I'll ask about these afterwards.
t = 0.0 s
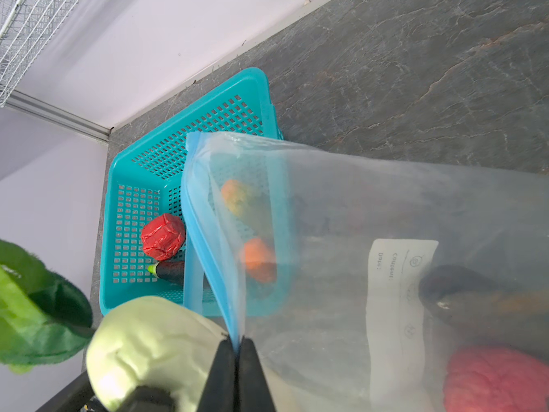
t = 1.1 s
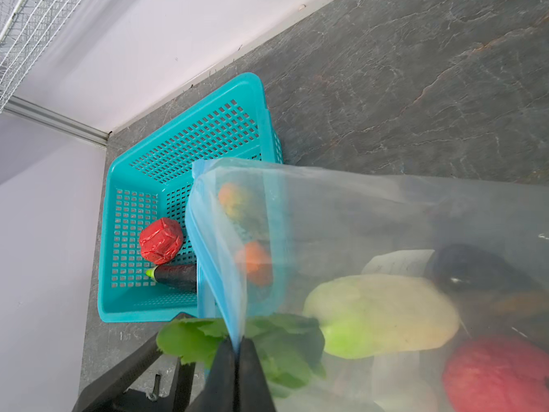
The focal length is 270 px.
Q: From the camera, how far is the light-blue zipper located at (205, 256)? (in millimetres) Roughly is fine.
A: 100
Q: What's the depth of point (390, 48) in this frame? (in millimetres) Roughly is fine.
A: 356
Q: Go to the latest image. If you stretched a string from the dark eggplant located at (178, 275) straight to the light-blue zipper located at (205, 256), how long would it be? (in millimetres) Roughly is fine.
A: 350
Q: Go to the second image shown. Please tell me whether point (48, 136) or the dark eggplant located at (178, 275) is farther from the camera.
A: point (48, 136)
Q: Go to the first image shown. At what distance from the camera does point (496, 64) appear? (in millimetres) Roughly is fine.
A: 300
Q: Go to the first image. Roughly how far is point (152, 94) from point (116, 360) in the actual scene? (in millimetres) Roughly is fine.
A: 663
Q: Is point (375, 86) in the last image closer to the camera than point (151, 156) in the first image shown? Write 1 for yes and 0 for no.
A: 1
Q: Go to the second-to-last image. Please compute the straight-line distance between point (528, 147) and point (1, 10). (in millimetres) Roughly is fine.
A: 739
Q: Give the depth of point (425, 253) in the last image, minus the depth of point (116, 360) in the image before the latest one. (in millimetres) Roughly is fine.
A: 156
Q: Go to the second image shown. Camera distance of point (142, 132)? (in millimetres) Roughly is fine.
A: 633
